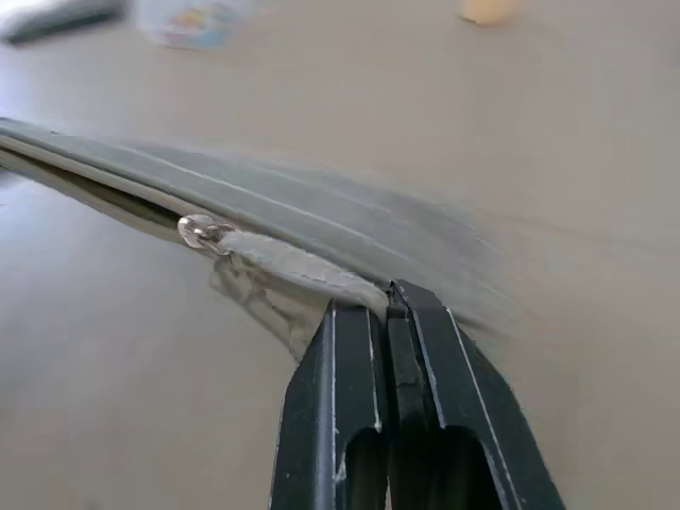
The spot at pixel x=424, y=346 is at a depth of 2.7 inches.
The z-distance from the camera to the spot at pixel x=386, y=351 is 2.7 inches.
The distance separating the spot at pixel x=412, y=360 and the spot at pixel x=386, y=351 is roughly 0.2 inches.
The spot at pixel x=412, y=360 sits 2.6 inches from the camera.
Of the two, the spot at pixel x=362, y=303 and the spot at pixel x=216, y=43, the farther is the spot at pixel x=216, y=43.
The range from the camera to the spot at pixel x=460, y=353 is 2.6 inches.
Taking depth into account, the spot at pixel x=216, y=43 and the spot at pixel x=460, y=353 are 18.6 inches apart.
